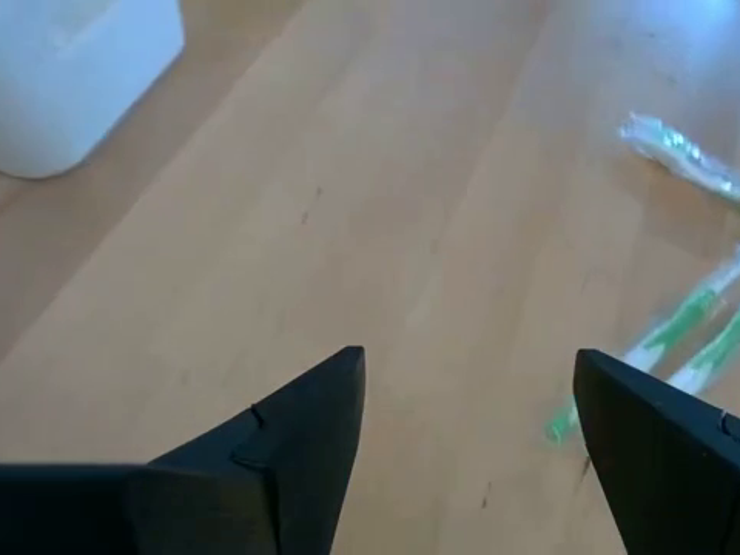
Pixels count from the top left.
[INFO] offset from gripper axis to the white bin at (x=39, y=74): 16.2 cm left, 6.6 cm up
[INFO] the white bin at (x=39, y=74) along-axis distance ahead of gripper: 11.4 cm
